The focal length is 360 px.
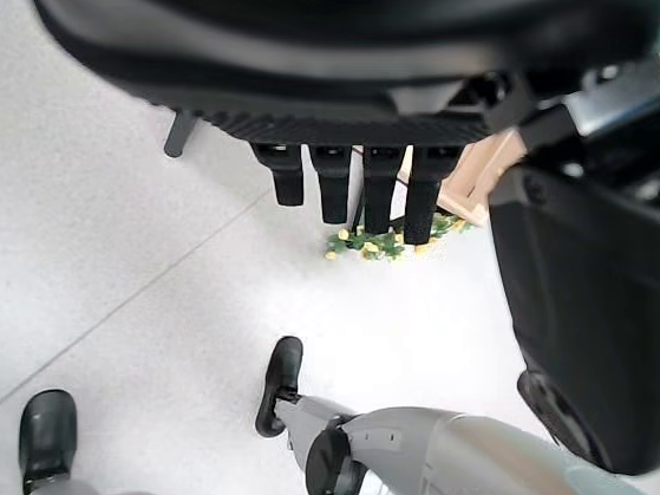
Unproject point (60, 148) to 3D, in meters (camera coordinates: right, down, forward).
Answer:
(-0.414, -0.153, 0.587)

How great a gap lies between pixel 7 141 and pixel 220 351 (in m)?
0.45

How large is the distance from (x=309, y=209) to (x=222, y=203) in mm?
186

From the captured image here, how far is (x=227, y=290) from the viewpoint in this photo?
2.184 feet

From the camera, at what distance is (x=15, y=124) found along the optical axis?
565 mm

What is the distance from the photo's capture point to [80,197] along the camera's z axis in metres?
0.59

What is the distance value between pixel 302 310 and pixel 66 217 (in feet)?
1.36

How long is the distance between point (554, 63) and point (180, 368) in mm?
665

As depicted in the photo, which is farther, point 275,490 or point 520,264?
point 275,490

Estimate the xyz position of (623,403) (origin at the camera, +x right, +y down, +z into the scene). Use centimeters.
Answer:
(5.1, 2.7, 5.9)

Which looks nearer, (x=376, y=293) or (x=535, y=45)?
(x=535, y=45)

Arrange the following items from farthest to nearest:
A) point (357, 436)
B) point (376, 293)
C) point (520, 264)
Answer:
point (376, 293) > point (357, 436) > point (520, 264)

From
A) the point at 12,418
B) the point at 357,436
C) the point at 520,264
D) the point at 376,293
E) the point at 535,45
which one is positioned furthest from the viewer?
the point at 376,293

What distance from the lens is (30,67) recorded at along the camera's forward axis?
587 mm

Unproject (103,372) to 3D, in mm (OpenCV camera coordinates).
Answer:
(-341, 190, 563)

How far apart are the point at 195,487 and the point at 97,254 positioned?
15.87 inches

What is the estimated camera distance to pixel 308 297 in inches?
29.26

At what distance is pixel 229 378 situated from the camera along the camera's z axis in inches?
25.25

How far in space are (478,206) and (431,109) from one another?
44.7 centimetres

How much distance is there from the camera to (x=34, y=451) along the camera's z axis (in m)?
0.49

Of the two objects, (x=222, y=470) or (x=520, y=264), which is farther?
(x=222, y=470)

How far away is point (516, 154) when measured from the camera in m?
0.47

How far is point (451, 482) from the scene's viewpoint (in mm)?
234
